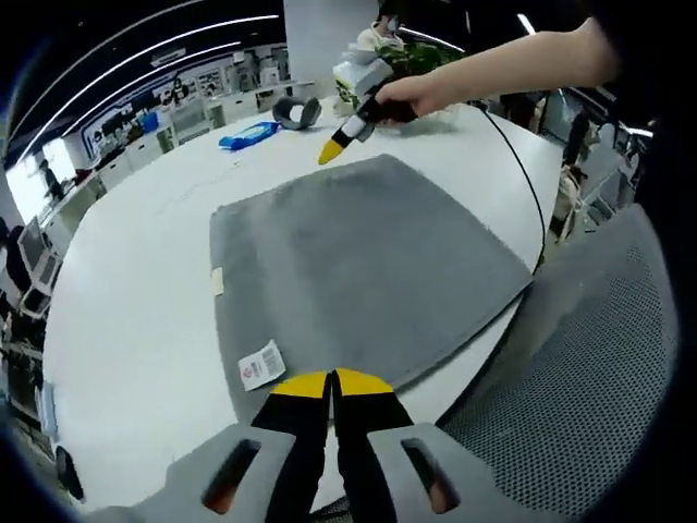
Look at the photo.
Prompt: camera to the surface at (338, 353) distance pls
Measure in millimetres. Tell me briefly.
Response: 193 millimetres or so.

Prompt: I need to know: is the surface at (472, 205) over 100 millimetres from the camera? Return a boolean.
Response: True

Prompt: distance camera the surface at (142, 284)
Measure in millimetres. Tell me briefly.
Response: Somewhere near 249 millimetres.

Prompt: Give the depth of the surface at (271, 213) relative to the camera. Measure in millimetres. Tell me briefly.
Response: Around 324 millimetres.

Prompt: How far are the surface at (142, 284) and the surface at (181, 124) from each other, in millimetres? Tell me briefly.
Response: Approximately 2599 millimetres.

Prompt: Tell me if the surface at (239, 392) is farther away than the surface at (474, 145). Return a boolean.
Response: False

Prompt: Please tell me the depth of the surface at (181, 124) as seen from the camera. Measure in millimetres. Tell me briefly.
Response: Maybe 1724 millimetres.

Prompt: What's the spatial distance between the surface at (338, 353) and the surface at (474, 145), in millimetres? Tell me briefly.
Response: Around 689 millimetres.

